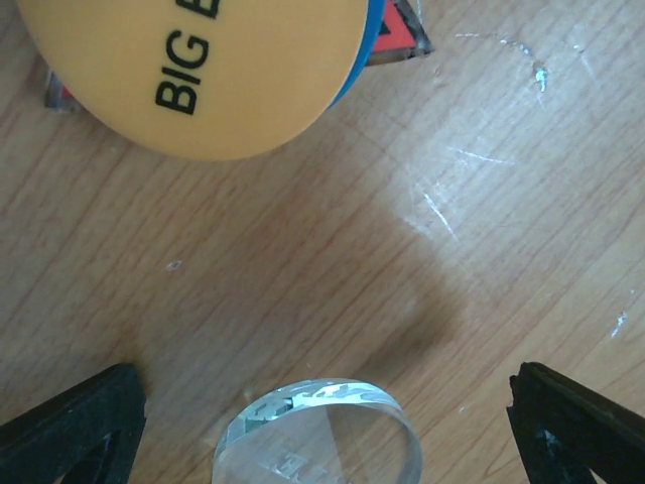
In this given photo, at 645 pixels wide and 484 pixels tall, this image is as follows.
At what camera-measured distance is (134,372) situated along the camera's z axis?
0.092 m

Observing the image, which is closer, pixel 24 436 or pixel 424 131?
pixel 24 436

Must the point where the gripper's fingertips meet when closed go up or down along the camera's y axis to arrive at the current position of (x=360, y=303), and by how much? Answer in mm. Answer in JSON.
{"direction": "up", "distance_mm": 20}

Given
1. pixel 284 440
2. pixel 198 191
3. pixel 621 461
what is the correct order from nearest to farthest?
pixel 621 461, pixel 198 191, pixel 284 440

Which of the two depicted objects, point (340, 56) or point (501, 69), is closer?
point (340, 56)

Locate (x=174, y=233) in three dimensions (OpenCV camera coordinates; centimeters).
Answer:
(-3.1, -0.2, 8.5)

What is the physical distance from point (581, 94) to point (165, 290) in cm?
10.7

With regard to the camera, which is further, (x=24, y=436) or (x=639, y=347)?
(x=639, y=347)

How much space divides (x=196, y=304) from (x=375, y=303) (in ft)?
0.146

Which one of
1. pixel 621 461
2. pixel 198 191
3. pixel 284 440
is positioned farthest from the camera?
pixel 284 440

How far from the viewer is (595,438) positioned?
0.216 ft

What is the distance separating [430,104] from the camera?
0.086m

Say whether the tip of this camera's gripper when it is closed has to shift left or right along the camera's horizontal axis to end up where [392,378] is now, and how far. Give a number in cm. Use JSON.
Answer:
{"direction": "right", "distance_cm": 2.0}

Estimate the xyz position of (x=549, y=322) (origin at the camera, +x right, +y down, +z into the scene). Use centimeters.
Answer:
(6.9, 2.3, 11.6)

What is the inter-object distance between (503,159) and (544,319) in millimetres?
53

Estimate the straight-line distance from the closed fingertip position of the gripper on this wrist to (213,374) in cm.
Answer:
2.9

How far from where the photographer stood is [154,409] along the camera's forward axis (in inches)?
3.96

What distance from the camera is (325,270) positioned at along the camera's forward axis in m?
0.096

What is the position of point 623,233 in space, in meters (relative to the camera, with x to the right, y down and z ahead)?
(0.086, -0.003, 0.110)

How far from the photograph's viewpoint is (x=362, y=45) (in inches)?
2.59

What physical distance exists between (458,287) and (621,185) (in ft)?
0.167

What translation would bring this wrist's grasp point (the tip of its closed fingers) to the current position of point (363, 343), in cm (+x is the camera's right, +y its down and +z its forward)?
(1.0, -0.8, 1.1)

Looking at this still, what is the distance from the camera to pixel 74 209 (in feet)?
0.260

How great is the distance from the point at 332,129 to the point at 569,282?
0.083m

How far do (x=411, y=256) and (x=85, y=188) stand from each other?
0.074 metres

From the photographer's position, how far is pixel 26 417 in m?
0.066

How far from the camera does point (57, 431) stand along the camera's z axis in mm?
67
